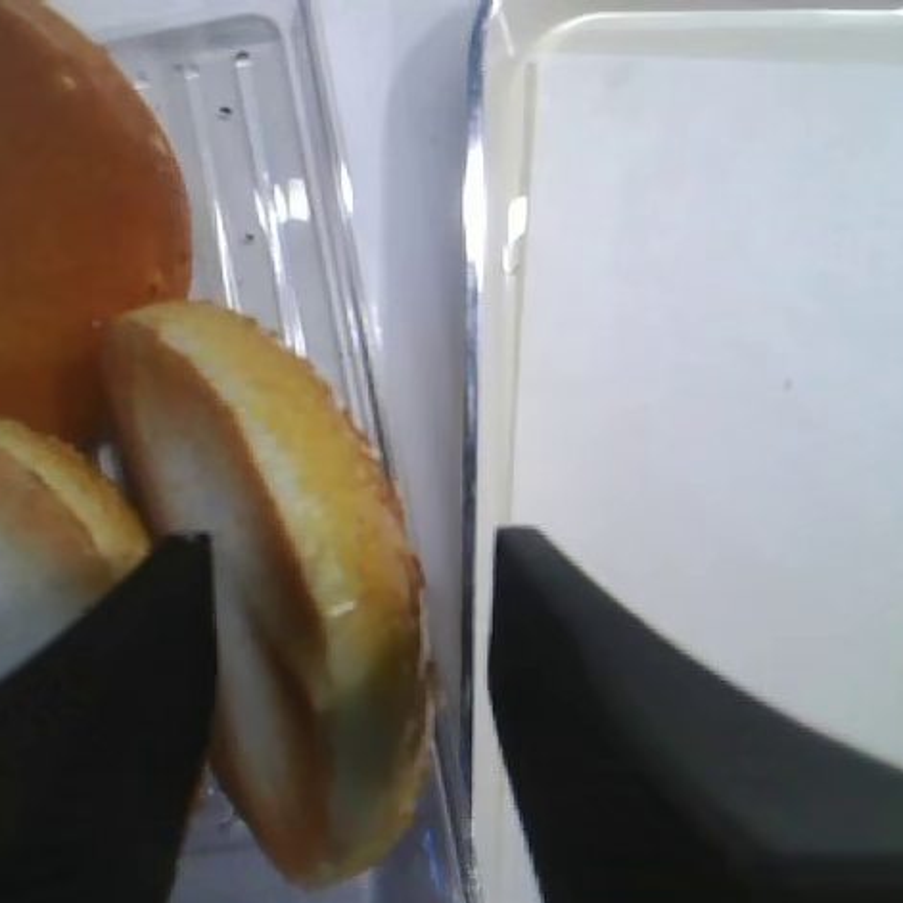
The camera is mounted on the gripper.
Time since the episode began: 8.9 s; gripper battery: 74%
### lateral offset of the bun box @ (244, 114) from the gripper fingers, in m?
It's 0.021 m to the left.

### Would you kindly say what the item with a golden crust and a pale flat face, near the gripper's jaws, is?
A bread bun

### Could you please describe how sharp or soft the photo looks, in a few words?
Soft and slightly blurry

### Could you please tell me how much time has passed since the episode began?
8.9 s have passed since the episode began.

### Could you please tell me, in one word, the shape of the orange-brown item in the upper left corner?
Round

